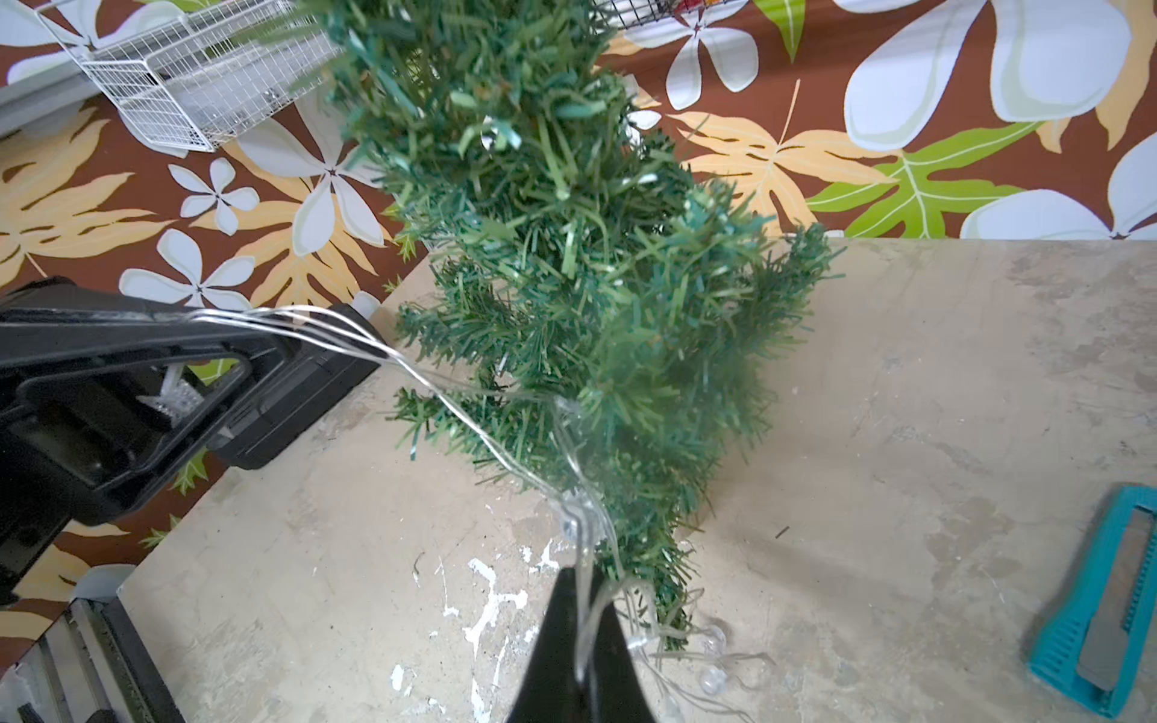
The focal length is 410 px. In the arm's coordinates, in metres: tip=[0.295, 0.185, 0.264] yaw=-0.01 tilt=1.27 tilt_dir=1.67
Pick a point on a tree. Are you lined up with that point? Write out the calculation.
Tree: at (620, 294)
Spot straight below the gripper: below the image
Gap right in the image ≈ 0.019 m
Gap up in the image ≈ 0.081 m
Image right, in the arm's axes = (cos(yaw), sin(yaw)) = (cos(-0.01), sin(-0.01)) = (1.000, -0.010)
Image up, in the arm's axes = (-sin(yaw), cos(yaw)) = (0.010, 1.000)
Move = gap right × image right + gap up × image up = 0.019 × (1.000, -0.010) + 0.081 × (0.010, 1.000) = (0.020, 0.081) m
New position = tip + move = (0.295, 0.185) + (0.020, 0.081) = (0.315, 0.266) m
Distance to move = √(0.020² + 0.081²) = 0.083 m
Lined up (within 0.02 m)? 0.083 ≥ 0.02, so no
